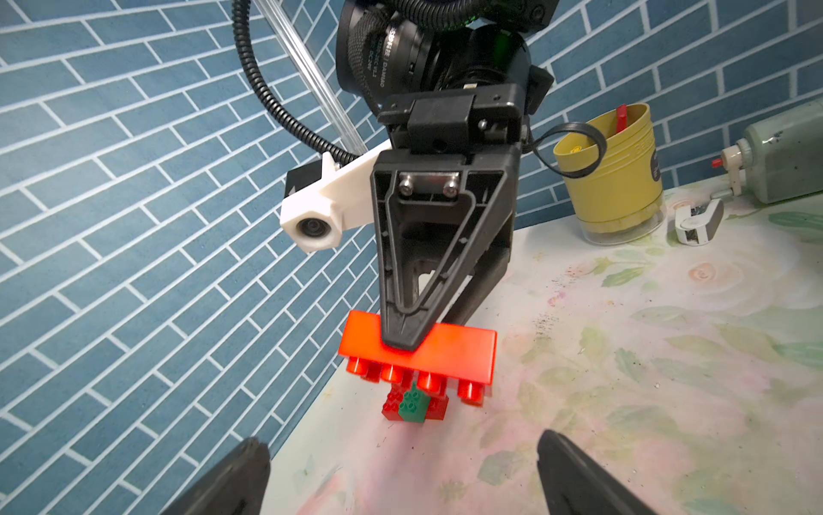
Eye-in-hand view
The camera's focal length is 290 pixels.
- How far apart sideways are the gripper tips and the green lego brick, and in what direction?
- right 14 millimeters
- Would the hand remain short of the green lego brick following a 110 millimeters forward move along its axis? Yes or no?
- yes
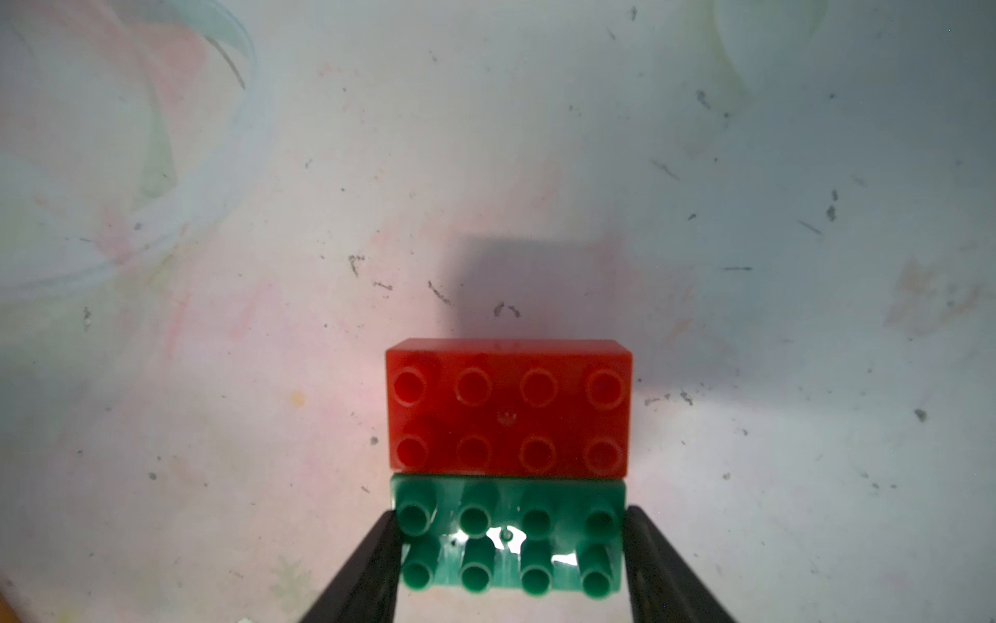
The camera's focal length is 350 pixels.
- How far apart sideways are the gripper tips and the green lego brick at (530, 535), and in what direction?
- right 6 millimeters
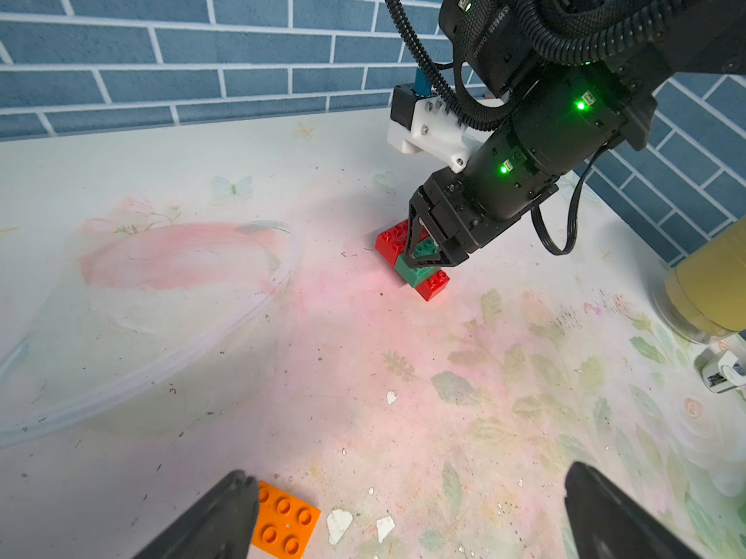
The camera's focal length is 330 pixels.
- How far apart sideways are the gripper tips and the orange lego at (289, 519), and in what direction?
- left 81 millimeters
